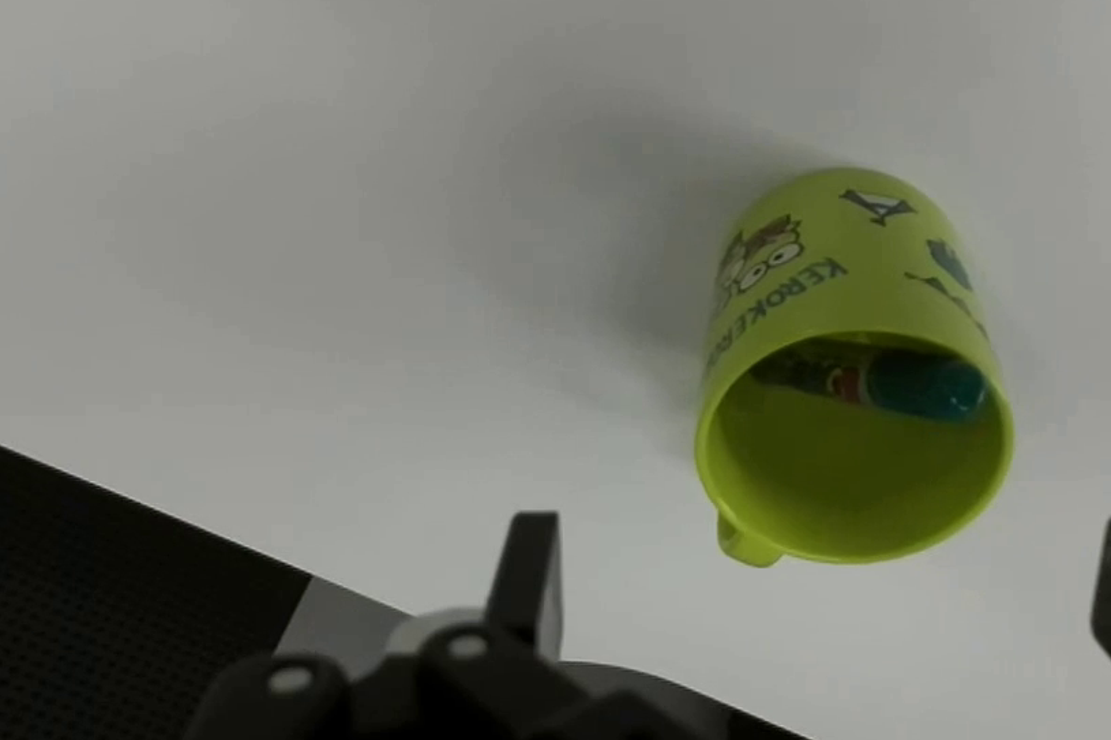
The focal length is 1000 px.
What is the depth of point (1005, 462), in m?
0.265
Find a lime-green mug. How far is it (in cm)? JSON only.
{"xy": [844, 483], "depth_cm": 31.0}
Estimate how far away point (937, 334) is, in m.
0.245
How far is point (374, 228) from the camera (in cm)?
35.0
